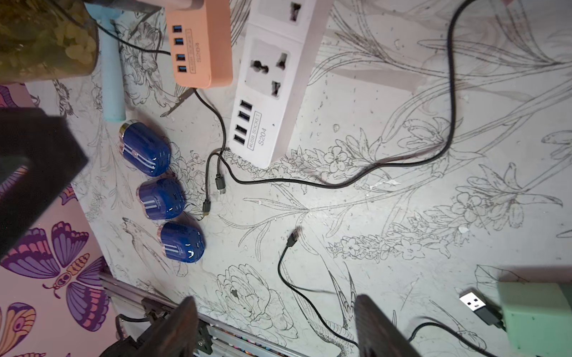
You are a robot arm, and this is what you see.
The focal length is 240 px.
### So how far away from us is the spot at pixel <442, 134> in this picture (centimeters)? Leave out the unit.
17.6

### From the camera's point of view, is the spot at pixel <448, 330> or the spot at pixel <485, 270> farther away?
spot at pixel <448, 330>

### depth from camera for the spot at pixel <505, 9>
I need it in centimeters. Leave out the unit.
14.1

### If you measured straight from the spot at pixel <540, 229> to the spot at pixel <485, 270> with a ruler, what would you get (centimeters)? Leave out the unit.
4.6

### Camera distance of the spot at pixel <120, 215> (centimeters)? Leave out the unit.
46.0

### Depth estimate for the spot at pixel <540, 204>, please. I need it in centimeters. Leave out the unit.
16.6

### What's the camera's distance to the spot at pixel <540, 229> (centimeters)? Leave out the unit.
17.1

